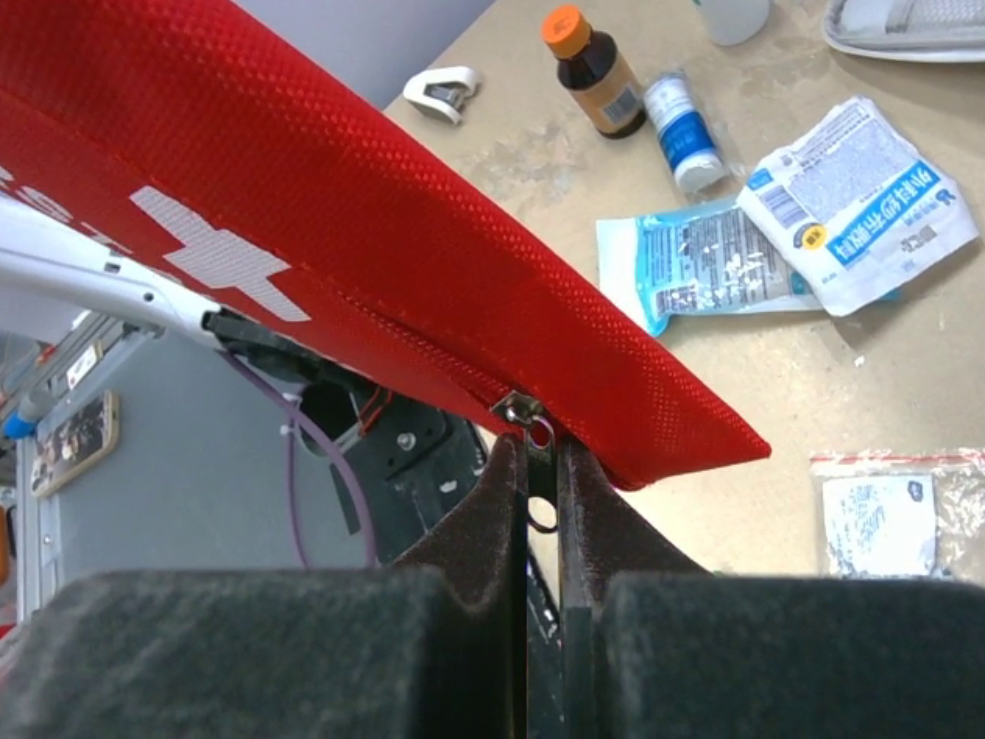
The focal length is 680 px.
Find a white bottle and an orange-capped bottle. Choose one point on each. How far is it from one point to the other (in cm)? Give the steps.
White bottle: at (745, 22), depth ≈ 45.8 cm
Orange-capped bottle: at (597, 80), depth ≈ 45.1 cm
Gap in the image plane ≈ 11.0 cm
Depth gap = 45.8 − 45.1 = 0.7 cm
Straight-line distance = √(gap in the image plane² + depth gap²) = √(11.0² + 0.7²) = 11.0 cm
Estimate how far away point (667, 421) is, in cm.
12.5
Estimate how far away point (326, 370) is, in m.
0.48
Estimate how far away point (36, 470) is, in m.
0.79
